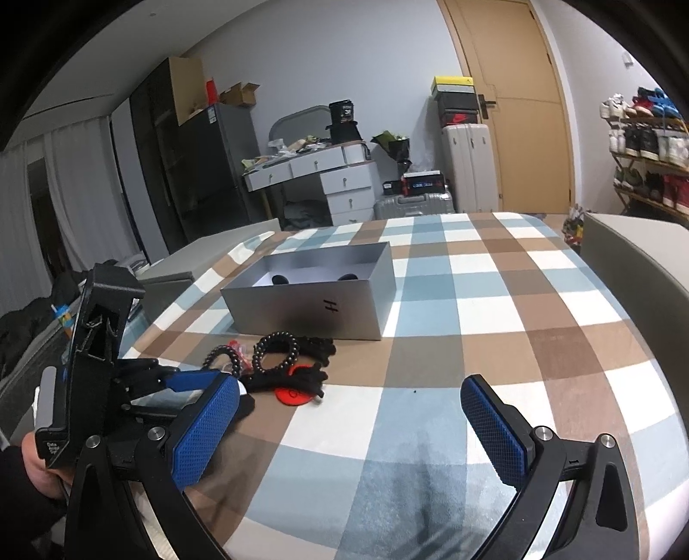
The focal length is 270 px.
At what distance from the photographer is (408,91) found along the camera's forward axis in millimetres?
1586

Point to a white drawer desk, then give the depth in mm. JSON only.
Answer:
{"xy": [327, 172], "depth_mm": 1669}

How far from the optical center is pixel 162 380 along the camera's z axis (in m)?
0.176

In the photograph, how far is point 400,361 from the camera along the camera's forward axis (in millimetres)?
220

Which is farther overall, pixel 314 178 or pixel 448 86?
pixel 314 178

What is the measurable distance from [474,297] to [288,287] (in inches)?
7.85

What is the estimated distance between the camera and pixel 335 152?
5.161 feet

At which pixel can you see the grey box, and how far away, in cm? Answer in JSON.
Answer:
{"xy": [310, 302], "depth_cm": 25.0}

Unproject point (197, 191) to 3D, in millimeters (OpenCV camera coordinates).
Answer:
(-1367, -956, 1934)

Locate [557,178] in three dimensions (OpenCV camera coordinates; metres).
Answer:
(1.767, -1.035, 1.590)

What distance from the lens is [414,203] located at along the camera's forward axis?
1415 millimetres

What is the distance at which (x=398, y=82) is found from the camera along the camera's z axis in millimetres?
1553

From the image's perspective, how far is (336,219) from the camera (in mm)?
1862

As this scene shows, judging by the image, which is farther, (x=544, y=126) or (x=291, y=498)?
(x=544, y=126)

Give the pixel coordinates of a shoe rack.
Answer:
(650, 151)

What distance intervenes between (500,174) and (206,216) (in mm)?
2580

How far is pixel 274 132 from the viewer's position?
192.3cm

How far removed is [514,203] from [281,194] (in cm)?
207.9

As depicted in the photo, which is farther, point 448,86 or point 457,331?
point 448,86

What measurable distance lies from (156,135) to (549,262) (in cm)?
309.2
